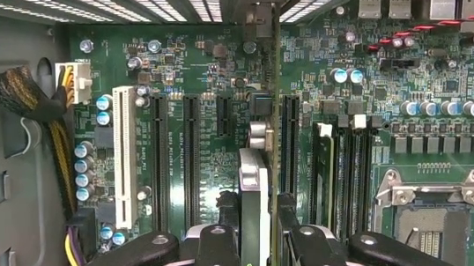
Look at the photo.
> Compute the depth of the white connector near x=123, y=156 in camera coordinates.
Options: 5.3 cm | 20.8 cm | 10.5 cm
20.8 cm
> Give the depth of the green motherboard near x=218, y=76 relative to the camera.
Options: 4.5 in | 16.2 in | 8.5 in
8.5 in
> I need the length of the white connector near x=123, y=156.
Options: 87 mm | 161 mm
87 mm
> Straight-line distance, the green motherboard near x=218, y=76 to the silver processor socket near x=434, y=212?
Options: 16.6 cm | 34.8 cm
16.6 cm
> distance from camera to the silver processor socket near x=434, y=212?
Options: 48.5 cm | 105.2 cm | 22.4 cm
22.4 cm
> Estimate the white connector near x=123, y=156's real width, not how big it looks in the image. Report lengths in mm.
13 mm.
